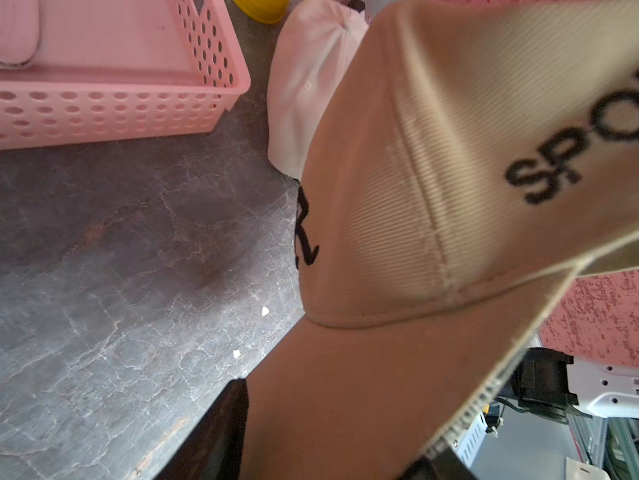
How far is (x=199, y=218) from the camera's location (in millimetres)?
275

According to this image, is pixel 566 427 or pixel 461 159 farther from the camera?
pixel 566 427

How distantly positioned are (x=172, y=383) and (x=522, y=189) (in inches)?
10.94

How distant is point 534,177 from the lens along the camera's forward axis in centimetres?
6.1

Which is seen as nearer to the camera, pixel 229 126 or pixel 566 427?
pixel 229 126

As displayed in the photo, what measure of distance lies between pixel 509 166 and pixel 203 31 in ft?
1.014

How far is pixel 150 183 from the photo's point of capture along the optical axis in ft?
0.836

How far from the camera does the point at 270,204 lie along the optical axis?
326 mm

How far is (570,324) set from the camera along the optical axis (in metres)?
0.648

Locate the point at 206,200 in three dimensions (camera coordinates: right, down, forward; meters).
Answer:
(-0.120, -0.039, 0.282)

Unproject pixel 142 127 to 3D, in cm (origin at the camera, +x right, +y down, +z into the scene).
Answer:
(-15.9, -9.4, 23.8)

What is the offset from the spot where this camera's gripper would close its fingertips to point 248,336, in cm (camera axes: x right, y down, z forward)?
(-7.3, 4.5, 18.5)

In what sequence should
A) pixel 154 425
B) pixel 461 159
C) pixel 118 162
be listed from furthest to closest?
pixel 118 162 > pixel 154 425 > pixel 461 159

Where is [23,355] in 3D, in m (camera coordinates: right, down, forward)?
(-0.210, 0.077, 0.186)

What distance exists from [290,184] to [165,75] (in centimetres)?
17.1

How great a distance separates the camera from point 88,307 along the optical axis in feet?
0.694

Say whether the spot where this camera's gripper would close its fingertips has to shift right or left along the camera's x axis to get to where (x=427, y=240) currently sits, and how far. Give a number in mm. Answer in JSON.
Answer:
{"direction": "right", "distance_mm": 31}

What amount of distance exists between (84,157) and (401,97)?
0.898ft

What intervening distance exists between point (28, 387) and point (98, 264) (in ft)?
0.288

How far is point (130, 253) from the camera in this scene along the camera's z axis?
0.235 m

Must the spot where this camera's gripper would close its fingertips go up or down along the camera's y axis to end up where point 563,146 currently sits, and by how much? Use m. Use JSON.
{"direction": "up", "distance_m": 0.069}

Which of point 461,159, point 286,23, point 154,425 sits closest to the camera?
point 461,159

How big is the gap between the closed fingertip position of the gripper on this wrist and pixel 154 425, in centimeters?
20.8

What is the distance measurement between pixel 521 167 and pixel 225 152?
11.69 inches

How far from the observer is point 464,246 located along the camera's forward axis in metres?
0.068

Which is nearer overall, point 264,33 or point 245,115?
point 245,115

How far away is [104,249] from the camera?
8.85 inches
